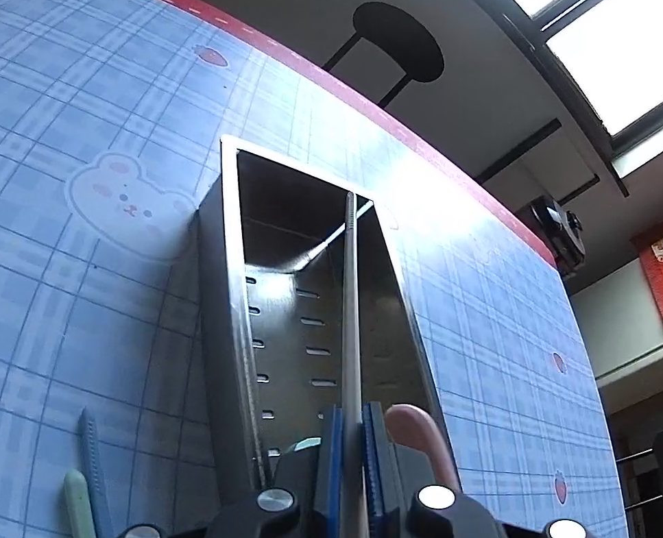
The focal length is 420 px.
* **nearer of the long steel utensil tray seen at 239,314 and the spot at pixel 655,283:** long steel utensil tray seen at 239,314
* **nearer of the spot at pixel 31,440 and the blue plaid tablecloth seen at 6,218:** spot at pixel 31,440
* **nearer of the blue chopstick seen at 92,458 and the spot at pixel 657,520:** blue chopstick seen at 92,458
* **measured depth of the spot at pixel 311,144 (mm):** 302
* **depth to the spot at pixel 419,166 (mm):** 413
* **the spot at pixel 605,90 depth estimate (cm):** 122.9
